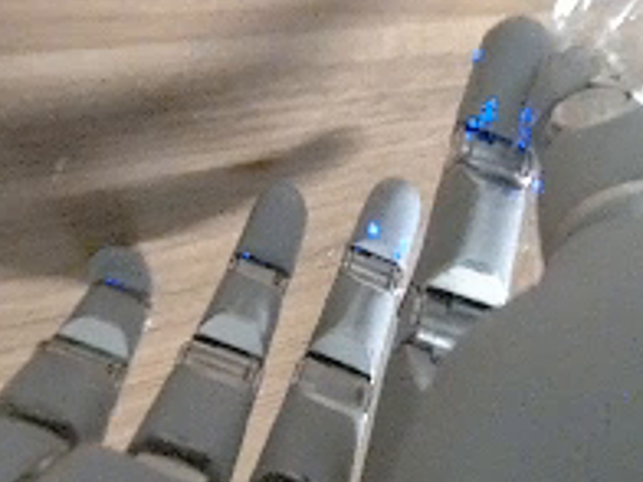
Taking depth into account, what's the distance between pixel 519,414 and pixel 96,480 in m? -> 0.040 meters.
So how far away from us is pixel 634,4 in this picture in m? -> 0.171 meters.
Is pixel 519,414 less than 0.03 meters from the camera? -> Nope.
